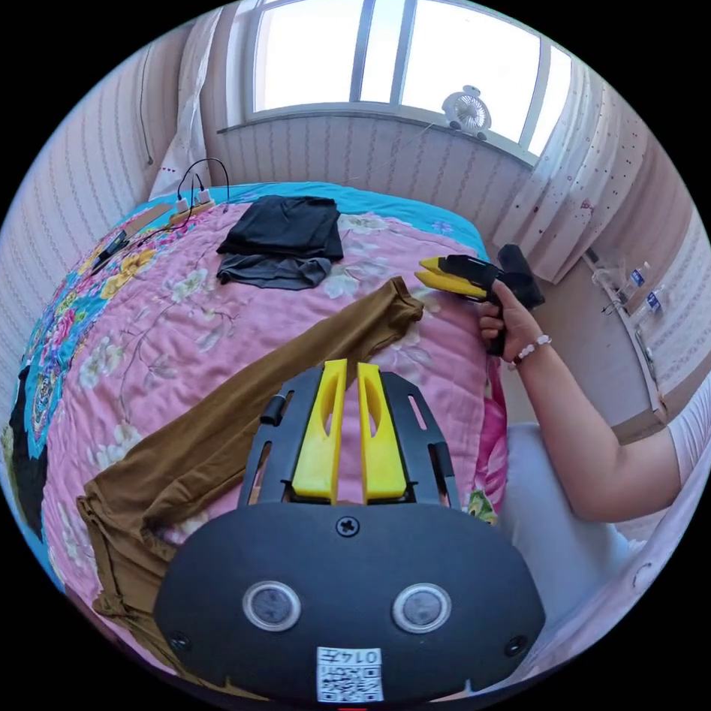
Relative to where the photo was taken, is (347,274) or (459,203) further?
(459,203)

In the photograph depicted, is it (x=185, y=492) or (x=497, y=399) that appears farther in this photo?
(x=497, y=399)

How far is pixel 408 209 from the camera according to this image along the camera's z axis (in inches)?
22.53

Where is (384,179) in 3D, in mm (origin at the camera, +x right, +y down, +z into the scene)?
(173, -1042, 997)

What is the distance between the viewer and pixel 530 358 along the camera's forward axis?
23.8 centimetres

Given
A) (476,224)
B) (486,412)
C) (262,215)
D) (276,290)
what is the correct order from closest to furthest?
(486,412), (276,290), (262,215), (476,224)

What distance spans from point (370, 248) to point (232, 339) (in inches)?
13.15

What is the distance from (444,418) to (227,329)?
0.338m

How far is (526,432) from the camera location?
0.252 meters

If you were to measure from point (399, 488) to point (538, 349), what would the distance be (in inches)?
11.70

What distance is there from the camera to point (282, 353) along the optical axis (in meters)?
0.273

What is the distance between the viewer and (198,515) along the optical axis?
0.160 metres

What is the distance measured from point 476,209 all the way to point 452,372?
1.246 m

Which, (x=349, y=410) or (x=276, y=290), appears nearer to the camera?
(x=349, y=410)

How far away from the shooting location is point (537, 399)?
0.745 feet

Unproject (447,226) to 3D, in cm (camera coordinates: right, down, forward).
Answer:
(28.2, -39.6, 54.3)

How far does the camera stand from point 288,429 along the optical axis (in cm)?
7.7

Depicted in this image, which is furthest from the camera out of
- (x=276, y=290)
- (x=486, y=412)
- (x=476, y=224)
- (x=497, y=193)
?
(x=476, y=224)

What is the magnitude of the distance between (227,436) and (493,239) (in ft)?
4.830

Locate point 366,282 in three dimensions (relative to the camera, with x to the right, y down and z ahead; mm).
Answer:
(20, -130, 364)

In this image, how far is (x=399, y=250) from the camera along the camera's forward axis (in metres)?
0.434

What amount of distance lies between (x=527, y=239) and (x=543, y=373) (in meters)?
1.143

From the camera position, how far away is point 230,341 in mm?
281
